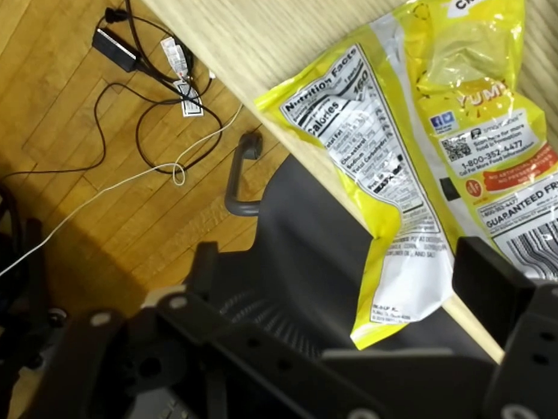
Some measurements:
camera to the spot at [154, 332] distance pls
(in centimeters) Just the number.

11.1

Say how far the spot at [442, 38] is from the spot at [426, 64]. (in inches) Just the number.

0.5

